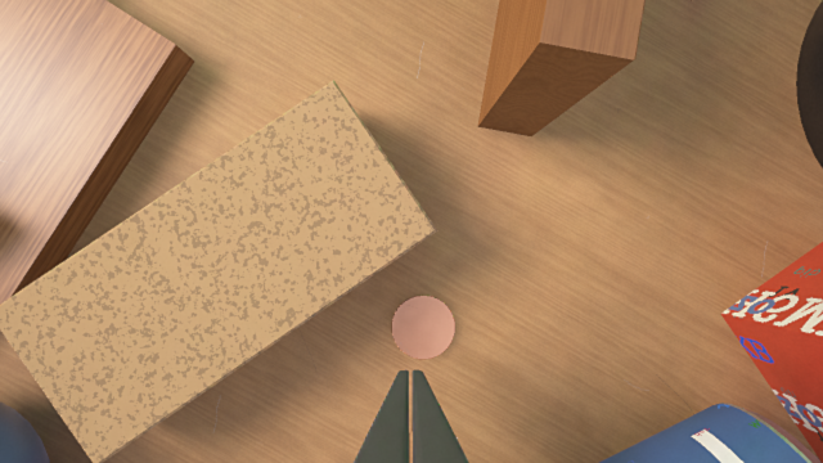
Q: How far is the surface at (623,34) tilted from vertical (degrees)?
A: 90
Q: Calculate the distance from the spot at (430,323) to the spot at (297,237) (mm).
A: 64
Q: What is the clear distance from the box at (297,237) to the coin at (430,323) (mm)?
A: 16
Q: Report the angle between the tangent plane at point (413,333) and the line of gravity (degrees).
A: 90
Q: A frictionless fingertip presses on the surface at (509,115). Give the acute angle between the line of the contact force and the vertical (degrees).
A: 90
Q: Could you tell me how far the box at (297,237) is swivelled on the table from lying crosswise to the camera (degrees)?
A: 35
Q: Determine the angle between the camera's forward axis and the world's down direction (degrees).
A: 2
